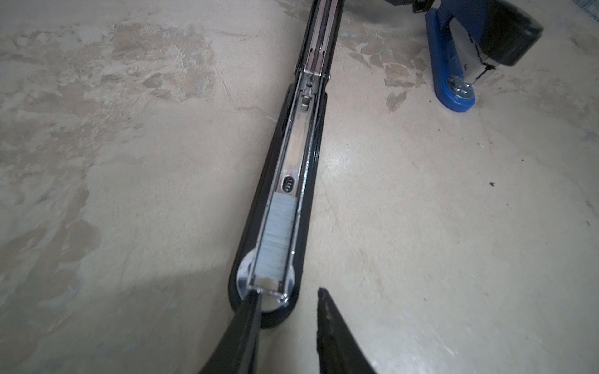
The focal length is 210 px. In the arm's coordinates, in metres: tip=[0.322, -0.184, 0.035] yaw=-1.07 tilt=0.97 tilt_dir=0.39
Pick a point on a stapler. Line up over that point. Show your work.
Stapler: at (301, 155)
Spot straight below the gripper: (283, 301)
Error right in the image: about 0.009 m
Error up in the image: about 0.073 m
Image right, in the arm's axes = (cos(yaw), sin(yaw)) = (cos(-1.07), sin(-1.07)) = (0.480, -0.877)
Image up, in the arm's axes = (-sin(yaw), cos(yaw)) = (0.877, 0.480)
Move = error right * image right + error up * image up = 0.009 * (0.480, -0.877) + 0.073 * (0.877, 0.480) = (0.068, 0.027) m
New position = tip + move = (0.322, -0.184) + (0.068, 0.027) = (0.390, -0.157) m
Distance to move = sqrt(0.068^2 + 0.027^2) = 0.073 m
Lined up before moving (within 0.02 m)? 0.073 >= 0.02, so no
